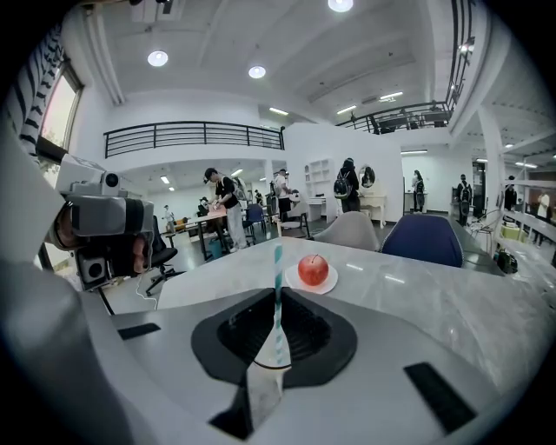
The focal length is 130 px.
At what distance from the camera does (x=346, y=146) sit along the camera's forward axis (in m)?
3.164

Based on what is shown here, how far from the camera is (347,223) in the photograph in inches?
35.51

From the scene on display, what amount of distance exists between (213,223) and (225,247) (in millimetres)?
602

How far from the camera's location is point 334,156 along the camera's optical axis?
3483mm

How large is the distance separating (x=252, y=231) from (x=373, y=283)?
9.907 feet

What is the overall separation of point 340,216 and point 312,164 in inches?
146.51

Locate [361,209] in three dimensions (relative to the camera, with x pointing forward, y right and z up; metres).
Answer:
(3.072, 2.169, 0.397)

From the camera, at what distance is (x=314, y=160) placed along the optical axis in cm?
397.5

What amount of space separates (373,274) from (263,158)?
482.5cm

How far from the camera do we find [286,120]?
506.0 cm

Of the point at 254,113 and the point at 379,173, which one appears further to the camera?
the point at 254,113

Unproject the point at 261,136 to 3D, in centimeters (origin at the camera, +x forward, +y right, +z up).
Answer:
(441.8, -62.0, 334.7)

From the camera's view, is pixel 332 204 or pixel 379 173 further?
pixel 332 204

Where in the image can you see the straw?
(278, 287)

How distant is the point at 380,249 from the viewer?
23.02 inches

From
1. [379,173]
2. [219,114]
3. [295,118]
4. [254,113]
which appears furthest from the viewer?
[295,118]

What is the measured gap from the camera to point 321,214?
4397 mm

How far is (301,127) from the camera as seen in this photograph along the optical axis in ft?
13.126
